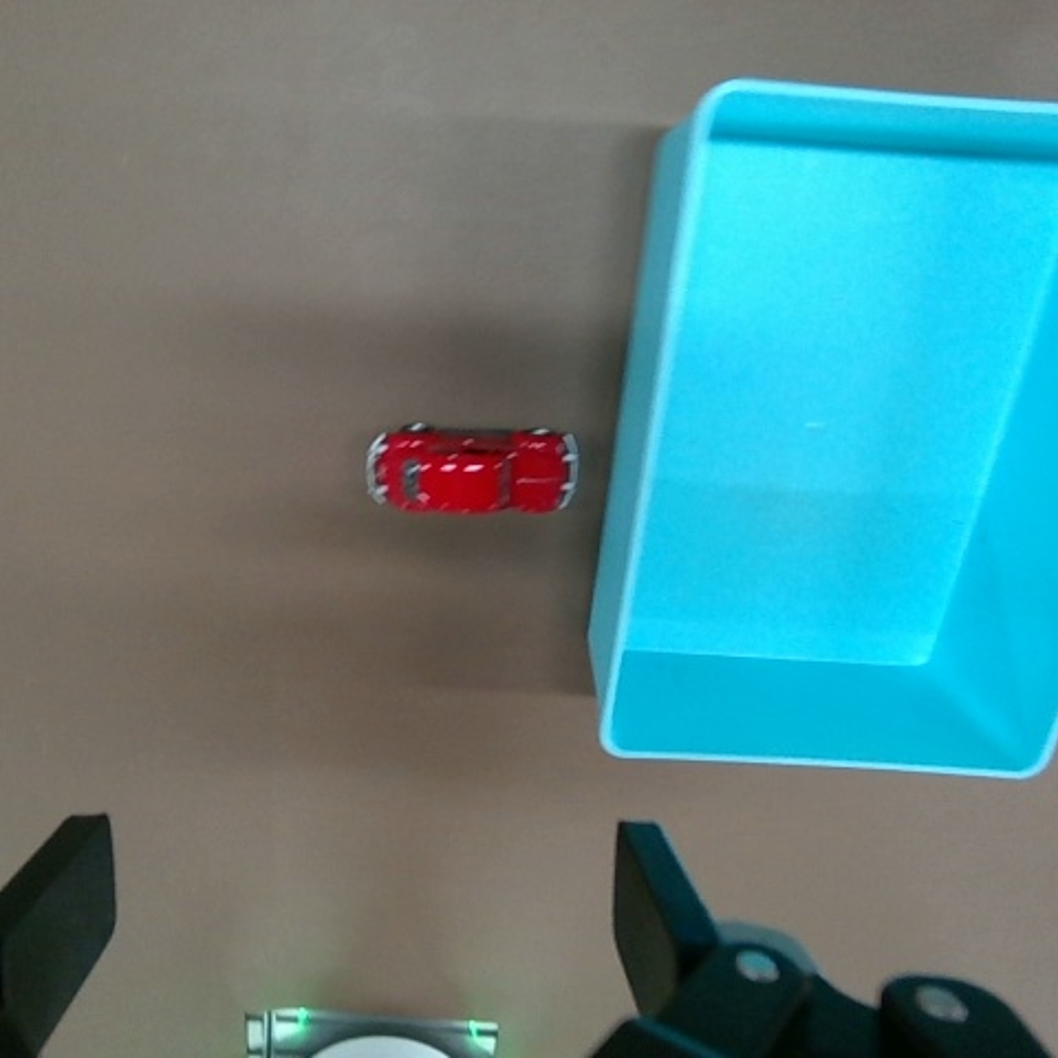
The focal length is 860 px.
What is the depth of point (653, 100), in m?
0.43
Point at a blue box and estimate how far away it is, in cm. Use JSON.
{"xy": [867, 519], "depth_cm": 50.7}
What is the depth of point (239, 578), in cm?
52.2
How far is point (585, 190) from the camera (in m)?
0.44
